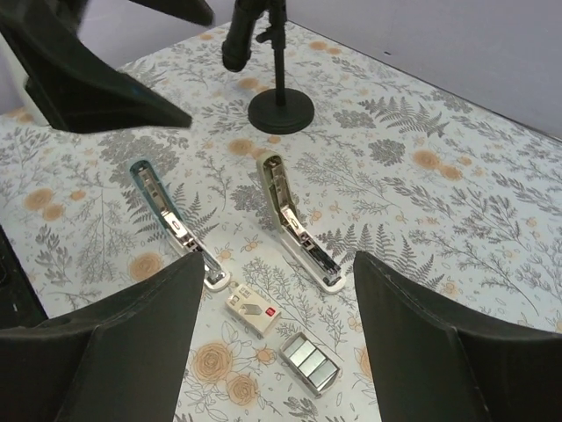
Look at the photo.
depth reading for the surface at <220, 65>: 0.703 metres.
camera depth of the surface at <483, 30>: 0.562 metres.
sensor-to-surface at <173, 86> distance: 0.660 metres.
distance the surface at <193, 288> to the surface at <173, 86>: 0.619 metres.
range delta the surface at <162, 375> minus the surface at <428, 323>: 0.024 metres.
the surface at <162, 375> distance from the surface at <483, 30>: 0.687 metres.
the surface at <422, 288> distance from lens: 0.100 metres.
